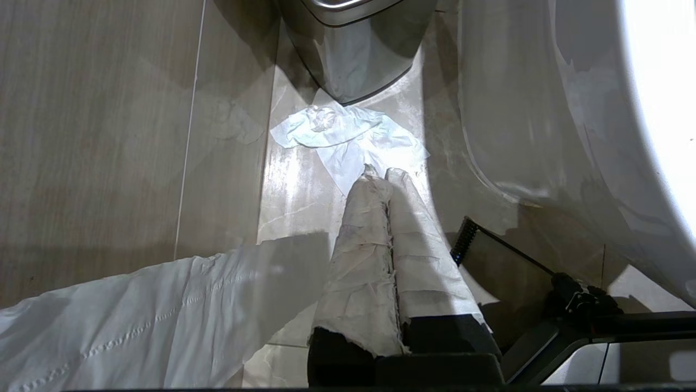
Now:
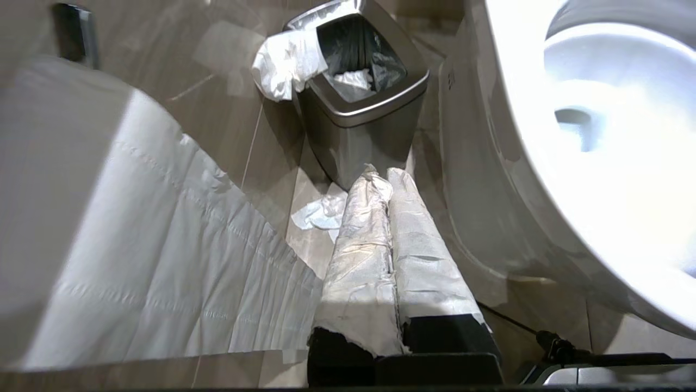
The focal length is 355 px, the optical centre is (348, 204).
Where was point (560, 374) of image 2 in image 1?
[588, 350]
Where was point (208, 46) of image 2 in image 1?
out of view
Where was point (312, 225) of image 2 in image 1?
[296, 143]
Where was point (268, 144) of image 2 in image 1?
[226, 47]
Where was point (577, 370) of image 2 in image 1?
[607, 345]
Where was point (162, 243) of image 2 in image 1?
out of view
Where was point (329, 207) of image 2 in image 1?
[317, 120]
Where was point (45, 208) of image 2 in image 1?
out of view
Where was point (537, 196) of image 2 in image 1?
[633, 174]
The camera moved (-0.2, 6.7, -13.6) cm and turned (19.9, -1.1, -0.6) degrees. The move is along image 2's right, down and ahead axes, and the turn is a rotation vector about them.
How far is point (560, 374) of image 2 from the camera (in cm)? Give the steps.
Same point in image 1: (588, 350)
Lens distortion: small
With the camera's turn undone = (588, 350) rotated by (-19.9, 1.1, 0.6) degrees = (658, 534)
Shift in y = 534 - 374 = 160 px
Pixels from centre = 534 - 204 = 330 px
Depth = (focal length × move down - pixels from centre × move ahead) / shift = (355 × 6.7 - 330 × (-13.6)) / 160 = (2378.5 - (-4488)) / 160 = 6866.5 / 160 = 42.9 cm
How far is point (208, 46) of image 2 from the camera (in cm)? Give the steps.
Same point in image 1: out of view, so can't triangulate
Depth ≈ 36.8 cm
